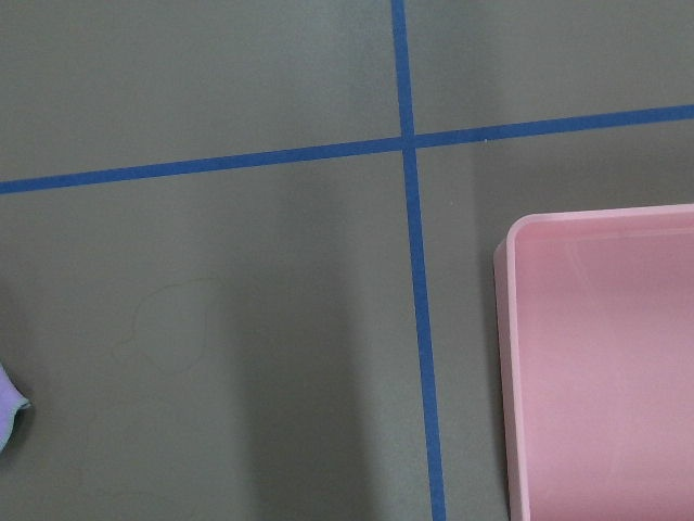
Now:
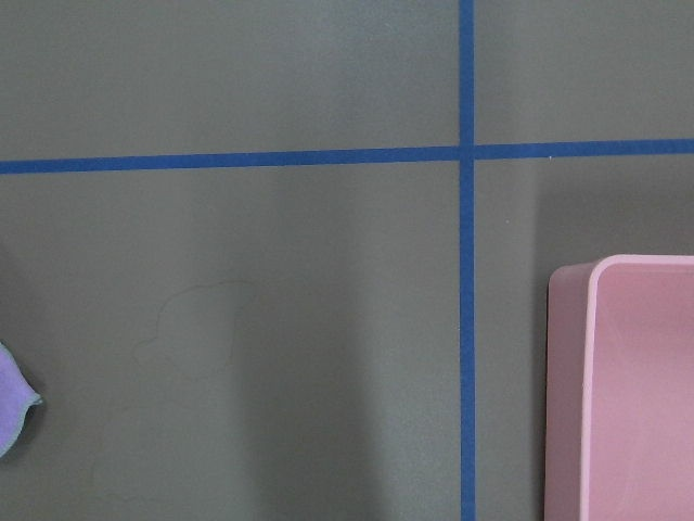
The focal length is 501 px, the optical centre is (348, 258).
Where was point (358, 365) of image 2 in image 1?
[322, 349]
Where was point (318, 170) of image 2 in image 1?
[273, 170]
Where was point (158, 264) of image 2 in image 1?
[132, 267]
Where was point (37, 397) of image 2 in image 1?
[25, 401]
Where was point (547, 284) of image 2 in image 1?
[491, 261]
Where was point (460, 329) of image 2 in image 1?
[415, 307]
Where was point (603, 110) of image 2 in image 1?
[531, 94]
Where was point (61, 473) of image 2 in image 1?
[51, 473]
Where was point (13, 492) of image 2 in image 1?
[7, 494]
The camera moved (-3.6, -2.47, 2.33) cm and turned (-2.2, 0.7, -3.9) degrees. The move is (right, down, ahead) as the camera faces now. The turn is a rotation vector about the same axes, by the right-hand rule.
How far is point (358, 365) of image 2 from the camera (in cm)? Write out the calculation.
Same point in image 1: (322, 349)
Lens distortion: small
Without the rotation = (322, 349) rotated by (2.2, -0.7, 3.9) degrees = (311, 327)
Disparity in x = 311 - 358 = -47 px
Pixels from centre = 311 - 348 = -37 px
Depth = (focal length · move right - pixels from centre · move ahead) / disparity = (501 · (-3.6) - (-37) · 2.33) / (-47) = (-1803.6 - (-86.21)) / (-47) = -1717.39 / (-47) = 36.5 cm
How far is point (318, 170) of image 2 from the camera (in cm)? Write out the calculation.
Same point in image 1: (273, 170)
Lens distortion: small
Without the rotation = (273, 170) rotated by (2.2, -0.7, 3.9) degrees = (273, 145)
Disparity in x = 273 - 318 = -45 px
Pixels from centre = 273 - 348 = -75 px
Depth = (focal length · move right - pixels from centre · move ahead) / disparity = (501 · (-3.6) - (-75) · 2.33) / (-45) = (-1803.6 - (-174.75)) / (-45) = -1628.85 / (-45) = 36.2 cm
